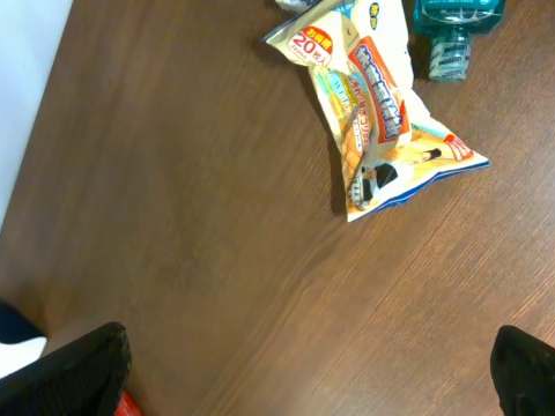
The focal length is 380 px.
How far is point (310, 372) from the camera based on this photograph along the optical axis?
43.1 cm

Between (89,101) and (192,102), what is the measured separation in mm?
147

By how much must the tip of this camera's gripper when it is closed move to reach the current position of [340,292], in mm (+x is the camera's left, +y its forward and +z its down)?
(-61, 309, 58)

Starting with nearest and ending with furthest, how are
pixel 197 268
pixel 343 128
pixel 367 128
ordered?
pixel 367 128
pixel 343 128
pixel 197 268

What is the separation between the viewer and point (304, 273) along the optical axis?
0.415 meters

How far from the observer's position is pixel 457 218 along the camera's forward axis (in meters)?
0.350

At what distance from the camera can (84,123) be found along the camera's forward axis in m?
0.493

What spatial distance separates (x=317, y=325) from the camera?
1.375 feet

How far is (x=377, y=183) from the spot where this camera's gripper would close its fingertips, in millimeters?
226

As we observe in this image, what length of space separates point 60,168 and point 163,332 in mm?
255

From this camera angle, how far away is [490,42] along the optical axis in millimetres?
319

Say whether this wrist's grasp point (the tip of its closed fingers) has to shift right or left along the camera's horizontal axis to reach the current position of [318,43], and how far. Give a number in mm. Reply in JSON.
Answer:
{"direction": "right", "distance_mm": 27}

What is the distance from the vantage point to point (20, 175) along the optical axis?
1.789ft

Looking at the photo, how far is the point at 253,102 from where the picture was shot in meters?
0.408

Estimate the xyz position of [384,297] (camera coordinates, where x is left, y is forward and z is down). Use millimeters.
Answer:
(-113, 387, 94)

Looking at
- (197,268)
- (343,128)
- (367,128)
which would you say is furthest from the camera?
(197,268)

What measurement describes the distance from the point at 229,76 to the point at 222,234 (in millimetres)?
177

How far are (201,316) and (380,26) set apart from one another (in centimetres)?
37.6

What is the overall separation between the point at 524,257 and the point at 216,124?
1.128 ft

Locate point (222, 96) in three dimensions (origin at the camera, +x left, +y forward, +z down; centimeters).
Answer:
(5.9, 42.0, -12.3)

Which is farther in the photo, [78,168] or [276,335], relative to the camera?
[78,168]

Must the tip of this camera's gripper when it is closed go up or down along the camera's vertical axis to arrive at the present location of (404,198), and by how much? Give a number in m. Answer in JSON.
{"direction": "up", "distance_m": 0.043}

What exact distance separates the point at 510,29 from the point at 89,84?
0.469 m

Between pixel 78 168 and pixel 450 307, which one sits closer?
pixel 450 307

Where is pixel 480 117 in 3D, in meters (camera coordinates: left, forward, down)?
(-0.188, 0.330, -0.084)

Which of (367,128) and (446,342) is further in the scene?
(446,342)

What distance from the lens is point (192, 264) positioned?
0.465 metres
